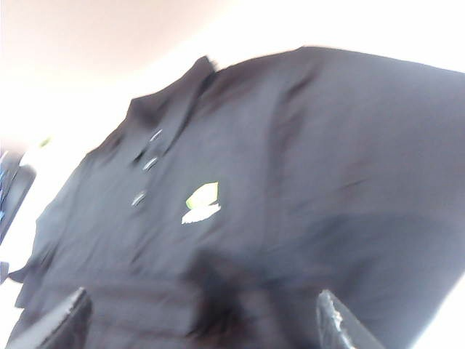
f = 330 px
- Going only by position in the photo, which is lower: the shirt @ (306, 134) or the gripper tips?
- In the photo, the gripper tips appear lower than the shirt @ (306, 134).
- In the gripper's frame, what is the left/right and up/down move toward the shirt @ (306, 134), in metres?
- The in-plane displacement from the gripper axis to the shirt @ (306, 134) amounts to 0.061 metres to the right and 0.030 metres down.
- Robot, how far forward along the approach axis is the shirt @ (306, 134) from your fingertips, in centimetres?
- Moving straight along its axis, the tool tip reaches the level of the shirt @ (306, 134) after 18.0 centimetres.
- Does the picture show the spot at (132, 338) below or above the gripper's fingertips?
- In the picture, the spot at (132, 338) is below the gripper's fingertips.
